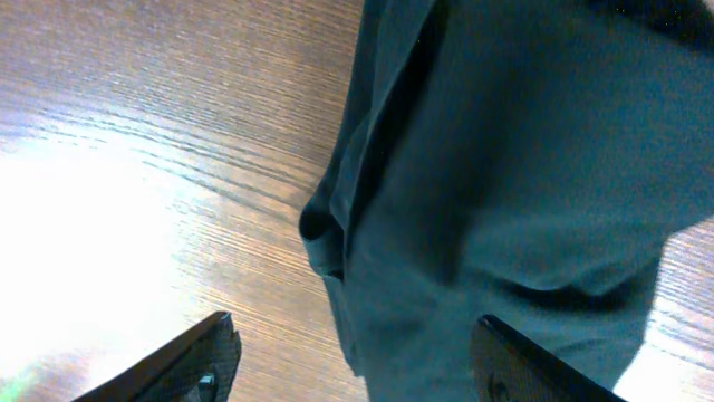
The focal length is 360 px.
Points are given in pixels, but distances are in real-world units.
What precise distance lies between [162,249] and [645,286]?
0.856ft

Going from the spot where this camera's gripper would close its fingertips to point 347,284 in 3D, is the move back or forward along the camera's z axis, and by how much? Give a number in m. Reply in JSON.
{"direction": "forward", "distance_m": 0.076}

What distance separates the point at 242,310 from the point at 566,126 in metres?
0.20

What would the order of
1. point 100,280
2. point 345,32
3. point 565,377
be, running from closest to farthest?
1. point 565,377
2. point 345,32
3. point 100,280

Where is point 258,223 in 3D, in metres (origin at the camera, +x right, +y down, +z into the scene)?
(-0.053, 0.013, 0.202)

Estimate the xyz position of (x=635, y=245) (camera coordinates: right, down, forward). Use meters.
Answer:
(0.128, 0.021, 0.162)

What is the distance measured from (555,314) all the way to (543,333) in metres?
0.01

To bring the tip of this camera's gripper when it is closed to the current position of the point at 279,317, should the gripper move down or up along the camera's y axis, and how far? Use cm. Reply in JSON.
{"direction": "down", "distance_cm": 3.8}

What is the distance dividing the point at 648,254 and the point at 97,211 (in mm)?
295

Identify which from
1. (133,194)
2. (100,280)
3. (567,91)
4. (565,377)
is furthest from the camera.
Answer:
(100,280)

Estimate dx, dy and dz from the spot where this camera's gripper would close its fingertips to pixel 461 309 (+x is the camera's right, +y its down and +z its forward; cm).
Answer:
(5.1, 1.7, 7.5)

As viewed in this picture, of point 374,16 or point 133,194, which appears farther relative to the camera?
point 133,194

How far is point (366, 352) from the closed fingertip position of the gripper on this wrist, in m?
0.10

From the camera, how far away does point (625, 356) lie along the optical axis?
194 millimetres

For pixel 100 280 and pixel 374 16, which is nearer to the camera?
pixel 374 16

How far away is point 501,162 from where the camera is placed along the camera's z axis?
14.7cm

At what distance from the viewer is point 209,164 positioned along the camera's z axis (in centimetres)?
19.3

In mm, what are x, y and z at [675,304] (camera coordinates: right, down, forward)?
(165, 54, 184)

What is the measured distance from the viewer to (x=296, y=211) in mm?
196

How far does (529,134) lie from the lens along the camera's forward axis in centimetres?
14.3

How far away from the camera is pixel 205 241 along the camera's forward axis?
211mm

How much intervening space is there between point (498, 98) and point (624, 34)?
0.05m

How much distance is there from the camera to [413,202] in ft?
0.50

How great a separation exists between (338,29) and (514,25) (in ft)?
0.24

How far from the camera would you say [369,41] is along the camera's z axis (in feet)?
0.51

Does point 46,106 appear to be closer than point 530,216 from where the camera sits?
No

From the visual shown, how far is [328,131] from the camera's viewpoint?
17.9 cm
